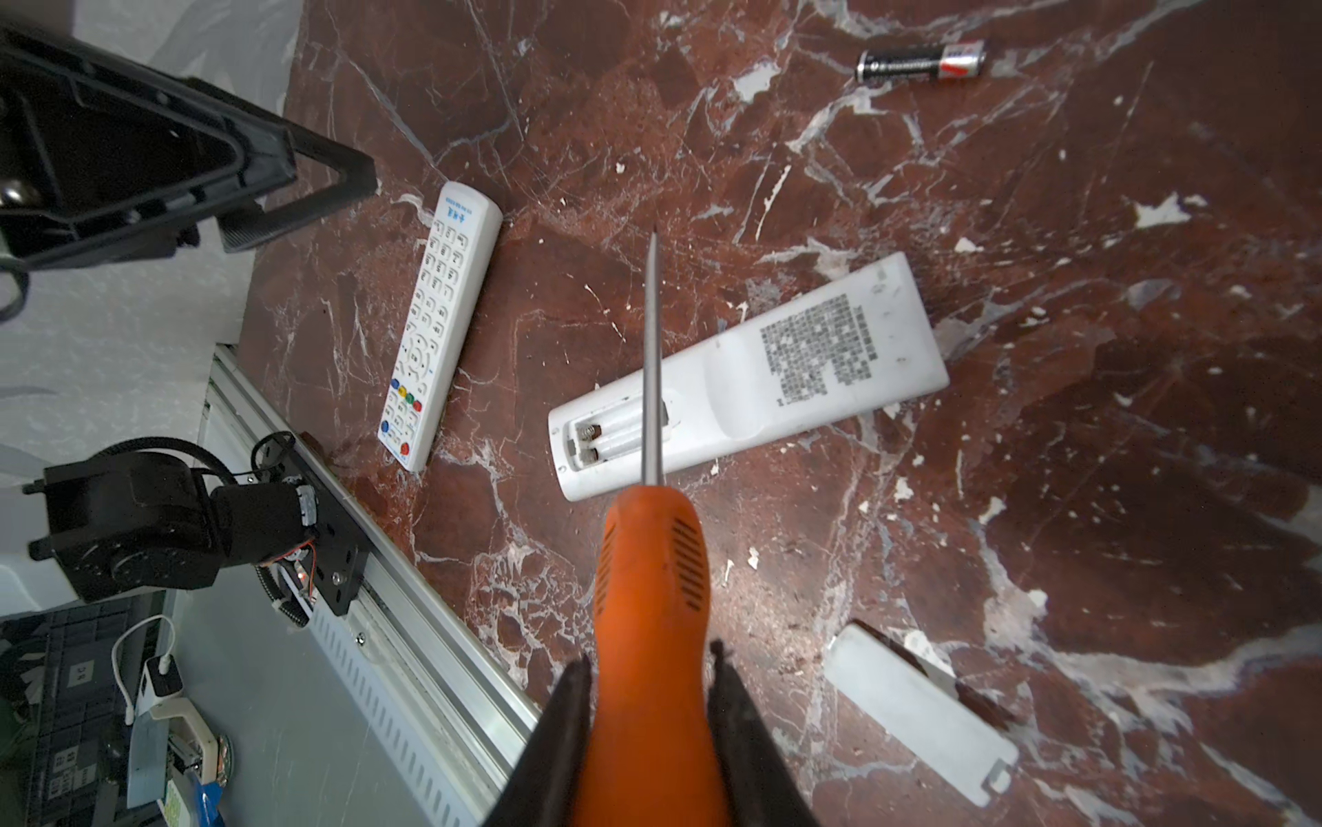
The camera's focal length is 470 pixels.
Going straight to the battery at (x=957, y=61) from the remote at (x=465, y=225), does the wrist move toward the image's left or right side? Right
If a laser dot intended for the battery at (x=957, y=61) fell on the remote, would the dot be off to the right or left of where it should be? Left
